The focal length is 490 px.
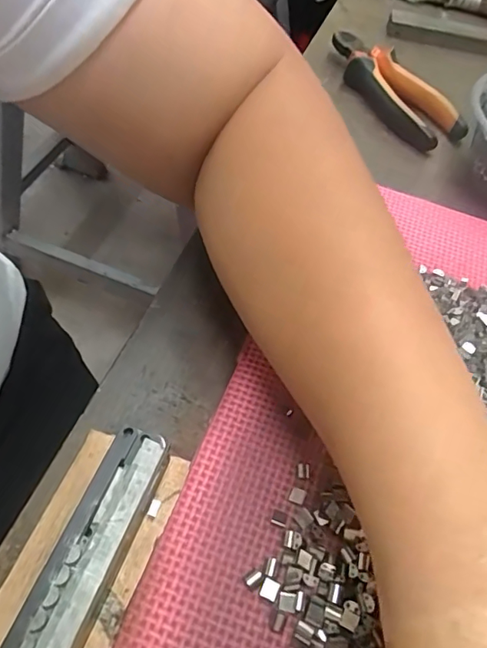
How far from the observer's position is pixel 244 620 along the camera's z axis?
191 mm

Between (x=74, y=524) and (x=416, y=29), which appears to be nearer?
(x=74, y=524)

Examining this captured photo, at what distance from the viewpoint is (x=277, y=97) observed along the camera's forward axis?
0.21m

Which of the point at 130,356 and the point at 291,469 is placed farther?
the point at 130,356

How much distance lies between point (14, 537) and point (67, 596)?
0.164 feet

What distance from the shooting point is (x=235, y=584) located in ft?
0.65

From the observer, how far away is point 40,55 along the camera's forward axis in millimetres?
178

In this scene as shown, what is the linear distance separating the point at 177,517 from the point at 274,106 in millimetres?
179

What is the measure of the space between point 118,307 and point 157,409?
78.8 cm

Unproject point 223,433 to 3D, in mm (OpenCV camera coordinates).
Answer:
(-9, 50, 231)

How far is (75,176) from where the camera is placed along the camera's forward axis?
130.0 centimetres

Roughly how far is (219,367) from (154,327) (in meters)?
0.04

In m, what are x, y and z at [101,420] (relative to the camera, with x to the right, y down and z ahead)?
(-0.068, 0.046, 0.242)

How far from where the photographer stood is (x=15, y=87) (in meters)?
0.19

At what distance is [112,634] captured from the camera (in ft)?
0.65

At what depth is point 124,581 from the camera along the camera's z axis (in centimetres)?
20.6

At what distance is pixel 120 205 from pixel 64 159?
200mm

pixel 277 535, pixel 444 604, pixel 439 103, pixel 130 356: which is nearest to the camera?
pixel 444 604

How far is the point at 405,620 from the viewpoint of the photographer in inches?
5.29

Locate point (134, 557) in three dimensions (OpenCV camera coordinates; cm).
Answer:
(-4.5, 9.7, 21.1)

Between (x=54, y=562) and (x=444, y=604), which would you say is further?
(x=54, y=562)

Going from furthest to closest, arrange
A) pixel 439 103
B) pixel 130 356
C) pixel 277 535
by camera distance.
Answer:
pixel 439 103, pixel 130 356, pixel 277 535
